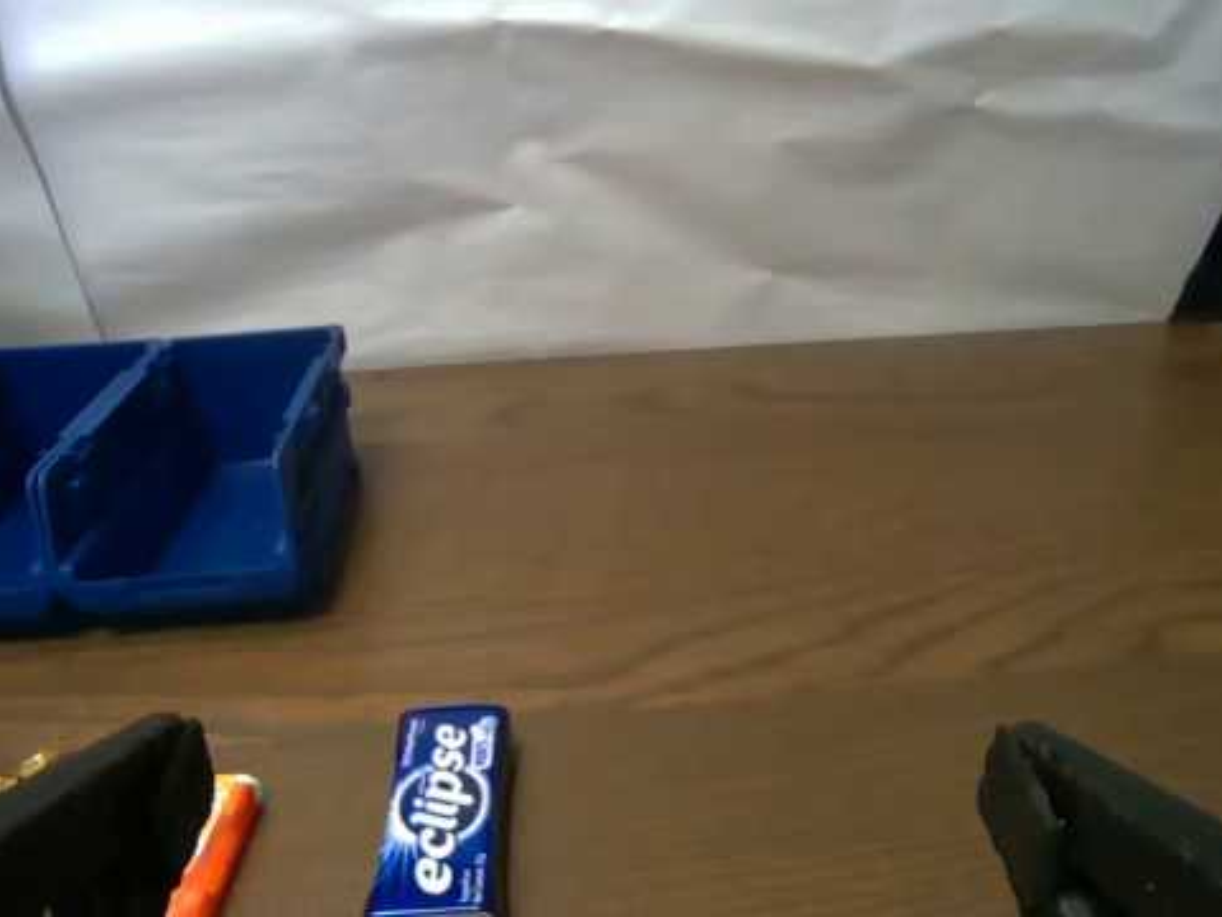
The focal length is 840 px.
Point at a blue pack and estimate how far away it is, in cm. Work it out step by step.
Pixel: (439, 813)
Opposite edges: (389, 808), (511, 813)
Size in pixels = sqrt((511 - 389)^2 + (813 - 808)^2) = 122 px
Physical size: about 3.9 cm
Depth = focal length * physical size / size in pixels = 840 * 3.9 / 122 = 26.9 cm
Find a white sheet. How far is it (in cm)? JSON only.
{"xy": [635, 154], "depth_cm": 53.1}
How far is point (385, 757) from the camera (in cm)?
30.7
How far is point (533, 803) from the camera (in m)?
0.29
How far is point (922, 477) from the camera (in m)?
0.47
